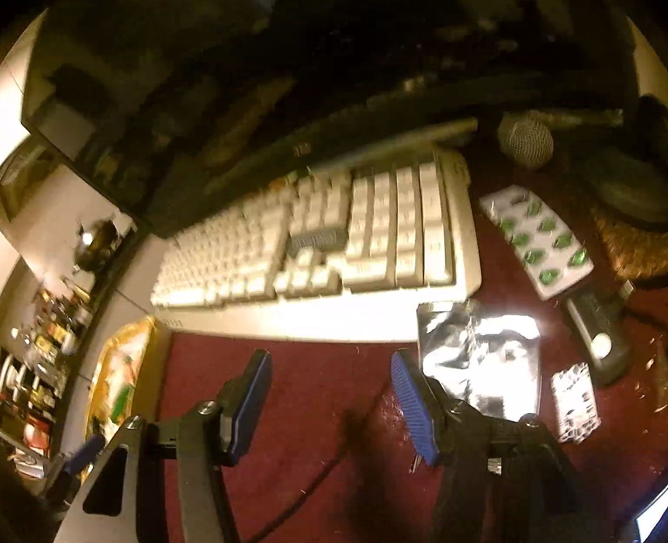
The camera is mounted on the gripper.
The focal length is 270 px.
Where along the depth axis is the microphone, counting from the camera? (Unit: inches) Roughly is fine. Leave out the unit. 6
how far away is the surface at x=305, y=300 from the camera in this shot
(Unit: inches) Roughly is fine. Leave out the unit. 9
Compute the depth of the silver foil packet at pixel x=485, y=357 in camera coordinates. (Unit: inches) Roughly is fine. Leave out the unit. 4
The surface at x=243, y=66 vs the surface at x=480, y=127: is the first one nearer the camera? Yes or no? Yes.
